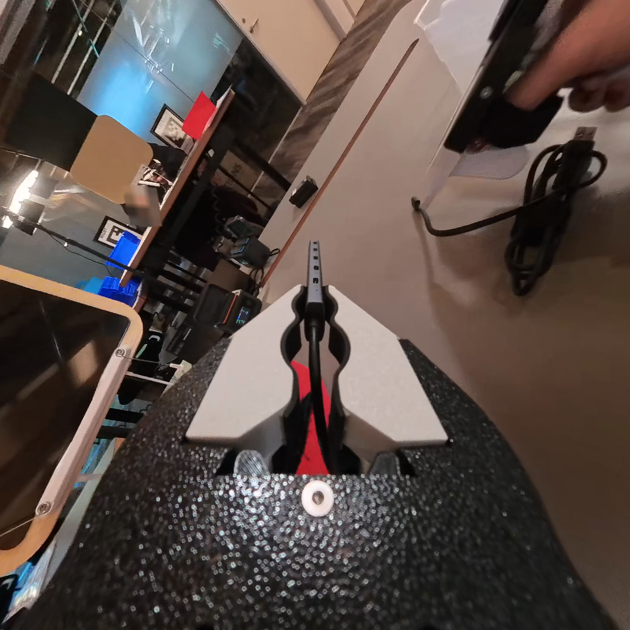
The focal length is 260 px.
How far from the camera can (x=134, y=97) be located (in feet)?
9.211

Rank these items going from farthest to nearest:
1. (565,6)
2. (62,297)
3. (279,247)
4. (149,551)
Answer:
1. (279,247)
2. (62,297)
3. (565,6)
4. (149,551)

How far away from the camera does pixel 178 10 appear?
2732 mm

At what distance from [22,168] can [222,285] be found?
1697mm

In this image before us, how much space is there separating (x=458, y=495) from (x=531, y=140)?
22.2cm

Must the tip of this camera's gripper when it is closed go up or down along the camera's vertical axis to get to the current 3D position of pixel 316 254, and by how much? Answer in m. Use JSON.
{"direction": "up", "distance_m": 0.024}

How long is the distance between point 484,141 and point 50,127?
1.633 meters

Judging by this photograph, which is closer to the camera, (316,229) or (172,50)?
(316,229)

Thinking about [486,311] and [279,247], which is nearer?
[486,311]

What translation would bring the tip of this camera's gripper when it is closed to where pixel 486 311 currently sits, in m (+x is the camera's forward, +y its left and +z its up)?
(0.059, -0.137, -0.013)

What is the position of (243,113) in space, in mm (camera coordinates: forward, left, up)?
(3332, 900, 2542)

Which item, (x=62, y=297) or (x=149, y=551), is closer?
(x=149, y=551)

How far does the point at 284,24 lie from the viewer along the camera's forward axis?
3.157 metres

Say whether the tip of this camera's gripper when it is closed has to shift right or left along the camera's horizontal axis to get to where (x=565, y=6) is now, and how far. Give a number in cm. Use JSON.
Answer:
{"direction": "right", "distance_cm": 12.8}

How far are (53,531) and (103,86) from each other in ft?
12.268

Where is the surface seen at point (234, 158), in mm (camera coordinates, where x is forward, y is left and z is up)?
(3594, 1091, 2126)

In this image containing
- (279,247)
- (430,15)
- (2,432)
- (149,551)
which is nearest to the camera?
(149,551)

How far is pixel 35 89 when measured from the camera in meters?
0.988

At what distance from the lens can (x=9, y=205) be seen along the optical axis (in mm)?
1148

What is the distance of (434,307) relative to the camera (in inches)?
9.61

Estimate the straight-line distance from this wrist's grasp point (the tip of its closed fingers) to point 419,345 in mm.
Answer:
136

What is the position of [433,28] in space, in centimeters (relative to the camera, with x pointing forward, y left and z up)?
(27.4, -12.2, 29.6)

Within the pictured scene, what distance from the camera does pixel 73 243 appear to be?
127.1 cm

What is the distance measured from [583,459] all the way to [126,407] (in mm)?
3178

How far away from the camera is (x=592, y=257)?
17.7 centimetres

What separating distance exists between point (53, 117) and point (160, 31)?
2.750m

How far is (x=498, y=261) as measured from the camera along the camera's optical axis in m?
0.220
